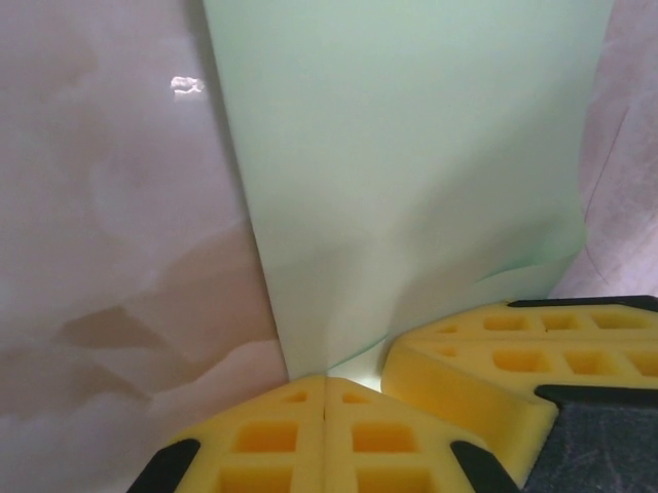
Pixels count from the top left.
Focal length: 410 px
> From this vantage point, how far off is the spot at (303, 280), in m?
Around 0.080 metres.
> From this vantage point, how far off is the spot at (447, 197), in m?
Around 0.091 metres.
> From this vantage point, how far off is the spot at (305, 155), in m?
Around 0.069 metres.
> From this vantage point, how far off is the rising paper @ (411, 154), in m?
Around 0.081 metres.
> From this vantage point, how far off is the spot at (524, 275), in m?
Around 0.117 metres.
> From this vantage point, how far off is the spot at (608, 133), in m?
Around 0.115 metres.
